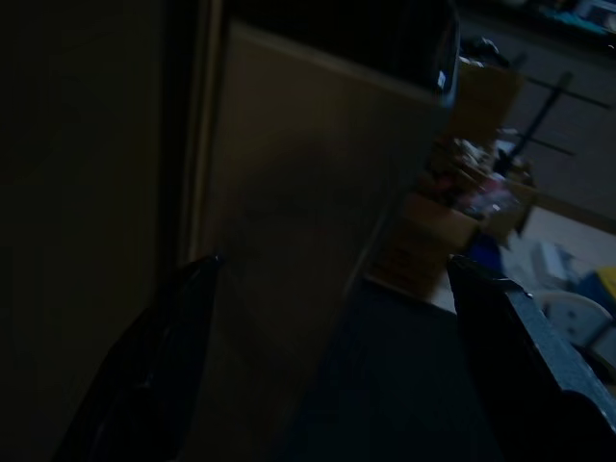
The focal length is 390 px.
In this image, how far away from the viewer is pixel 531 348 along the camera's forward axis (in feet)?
0.228

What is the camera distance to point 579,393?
0.060 m

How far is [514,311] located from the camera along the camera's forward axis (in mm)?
76

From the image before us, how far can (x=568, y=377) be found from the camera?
62 millimetres

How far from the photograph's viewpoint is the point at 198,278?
0.095 meters

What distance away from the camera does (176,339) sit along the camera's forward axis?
3.04 inches
